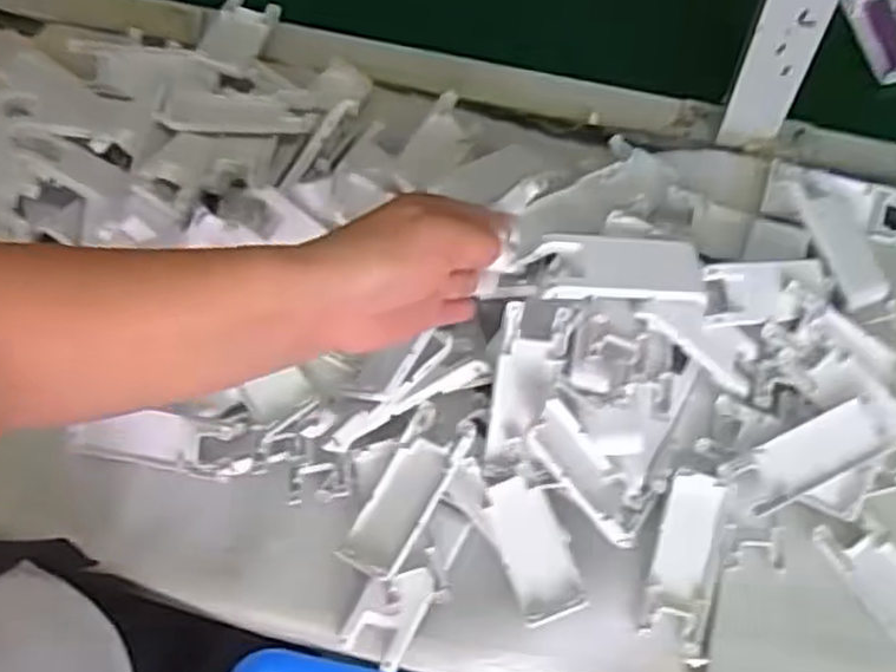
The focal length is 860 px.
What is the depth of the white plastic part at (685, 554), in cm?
51.6
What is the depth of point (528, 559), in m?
0.502
